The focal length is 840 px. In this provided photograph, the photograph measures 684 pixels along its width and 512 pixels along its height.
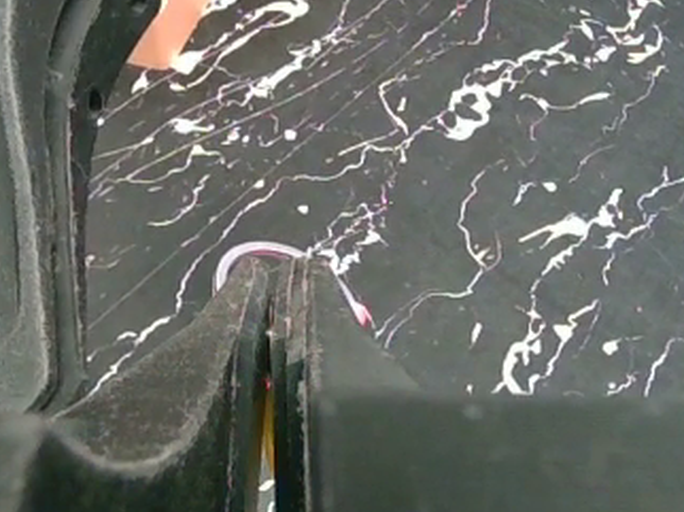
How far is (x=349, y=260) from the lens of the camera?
15.58 inches

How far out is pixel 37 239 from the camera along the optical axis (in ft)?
0.470

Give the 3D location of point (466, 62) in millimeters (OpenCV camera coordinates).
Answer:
(71, -111, 471)

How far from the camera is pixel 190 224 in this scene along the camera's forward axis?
403 mm

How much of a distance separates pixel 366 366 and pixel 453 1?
0.444 meters

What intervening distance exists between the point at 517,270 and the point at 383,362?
1.014 ft

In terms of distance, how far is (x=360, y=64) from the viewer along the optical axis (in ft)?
1.532

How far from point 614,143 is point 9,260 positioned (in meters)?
0.367

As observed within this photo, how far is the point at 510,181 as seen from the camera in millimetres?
426

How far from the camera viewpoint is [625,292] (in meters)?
0.393

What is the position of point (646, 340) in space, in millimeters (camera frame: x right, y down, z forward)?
(136, 37, 379)

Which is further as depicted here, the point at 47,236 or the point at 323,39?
the point at 323,39

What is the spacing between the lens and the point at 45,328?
139 mm

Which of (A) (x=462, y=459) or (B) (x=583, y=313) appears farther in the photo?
(B) (x=583, y=313)

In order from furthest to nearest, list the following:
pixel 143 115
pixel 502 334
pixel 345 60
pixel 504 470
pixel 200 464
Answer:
pixel 345 60 > pixel 143 115 > pixel 502 334 > pixel 200 464 > pixel 504 470

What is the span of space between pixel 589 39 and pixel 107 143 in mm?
283

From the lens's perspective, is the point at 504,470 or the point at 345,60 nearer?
the point at 504,470

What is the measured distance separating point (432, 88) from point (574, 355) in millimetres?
169

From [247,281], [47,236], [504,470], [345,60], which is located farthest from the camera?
[345,60]

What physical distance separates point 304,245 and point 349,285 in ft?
0.099

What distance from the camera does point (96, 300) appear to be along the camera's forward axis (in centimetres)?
37.8

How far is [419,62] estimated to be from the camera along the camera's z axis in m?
0.470

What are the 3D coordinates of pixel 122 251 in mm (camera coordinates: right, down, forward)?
(-103, -2, 392)
